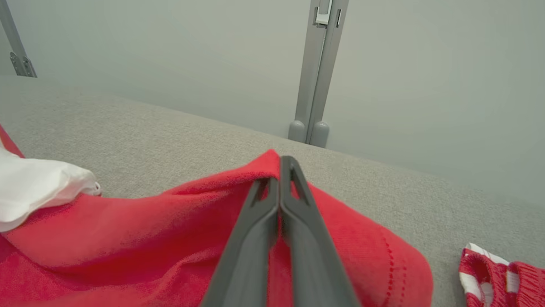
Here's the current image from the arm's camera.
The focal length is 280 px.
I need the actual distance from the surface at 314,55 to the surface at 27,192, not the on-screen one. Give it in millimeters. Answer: 529 millimetres
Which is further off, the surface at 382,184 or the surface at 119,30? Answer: the surface at 119,30
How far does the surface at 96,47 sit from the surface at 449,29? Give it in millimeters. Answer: 871 millimetres
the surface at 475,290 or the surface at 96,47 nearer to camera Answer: the surface at 475,290
